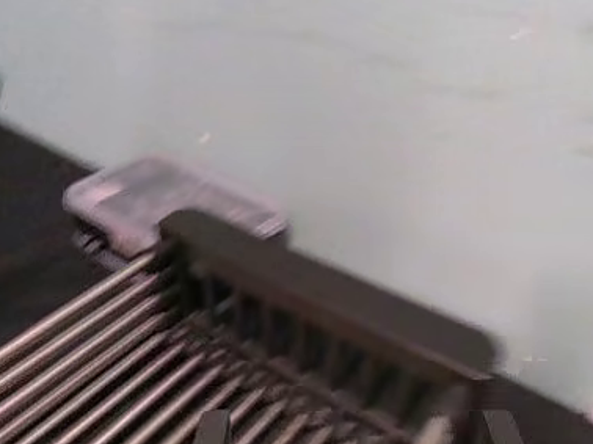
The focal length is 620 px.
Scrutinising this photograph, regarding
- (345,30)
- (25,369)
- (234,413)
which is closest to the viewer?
(25,369)

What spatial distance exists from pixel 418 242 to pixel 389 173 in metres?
0.050

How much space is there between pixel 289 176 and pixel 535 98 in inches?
7.82

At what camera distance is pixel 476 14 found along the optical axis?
315 mm

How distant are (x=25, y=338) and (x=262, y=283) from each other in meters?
0.123

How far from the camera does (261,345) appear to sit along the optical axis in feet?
1.261

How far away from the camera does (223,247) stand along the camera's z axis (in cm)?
36.1

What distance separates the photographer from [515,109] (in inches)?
12.69

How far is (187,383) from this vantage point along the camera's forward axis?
14.97 inches

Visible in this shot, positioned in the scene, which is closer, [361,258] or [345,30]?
[345,30]

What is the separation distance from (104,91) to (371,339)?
0.385 metres

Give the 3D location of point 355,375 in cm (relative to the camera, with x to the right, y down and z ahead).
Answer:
(3.3, 8.7, 34.6)

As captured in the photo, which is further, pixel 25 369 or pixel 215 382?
pixel 215 382

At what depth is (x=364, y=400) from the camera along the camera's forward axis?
13.20 inches

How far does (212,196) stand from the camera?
0.486m

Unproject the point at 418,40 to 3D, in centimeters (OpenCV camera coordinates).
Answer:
(6.8, -10.1, 34.4)

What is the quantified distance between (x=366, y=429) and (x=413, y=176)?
15.5cm

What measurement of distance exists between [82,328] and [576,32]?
29.6 centimetres

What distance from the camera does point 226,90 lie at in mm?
468

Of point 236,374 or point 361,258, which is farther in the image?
point 361,258

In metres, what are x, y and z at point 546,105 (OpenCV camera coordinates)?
(0.128, -0.059, 0.310)

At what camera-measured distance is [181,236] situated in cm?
37.1

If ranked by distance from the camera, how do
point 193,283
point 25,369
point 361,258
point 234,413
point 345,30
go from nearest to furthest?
point 25,369
point 234,413
point 345,30
point 193,283
point 361,258
